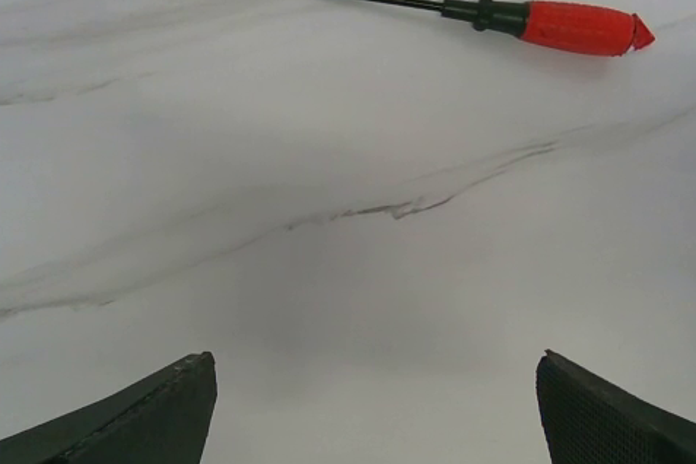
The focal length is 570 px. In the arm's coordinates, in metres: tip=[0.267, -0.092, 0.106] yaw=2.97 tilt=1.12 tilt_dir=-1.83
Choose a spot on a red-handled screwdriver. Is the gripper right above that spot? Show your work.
Red-handled screwdriver: at (581, 28)
Going straight down, the gripper lands at: (318, 387)
Gap right in the image ≈ 0.125 m
Gap up in the image ≈ 0.178 m
Image right, in the arm's axes = (cos(yaw), sin(yaw)) = (cos(2.97), sin(2.97)) = (-0.985, 0.171)
Image up, in the arm's axes = (-sin(yaw), cos(yaw)) = (-0.171, -0.985)
Move = gap right · image right + gap up · image up = 0.125 · (-0.985, 0.171) + 0.178 · (-0.171, -0.985) = (-0.154, -0.154) m
Goal = tip + move = (0.267, -0.092) + (-0.154, -0.154) = (0.113, -0.246) m
Distance to move = √((-0.154)² + (-0.154)²) = 0.218 m
Lined up (within 0.02 m)? 0.218 ≥ 0.02, so no
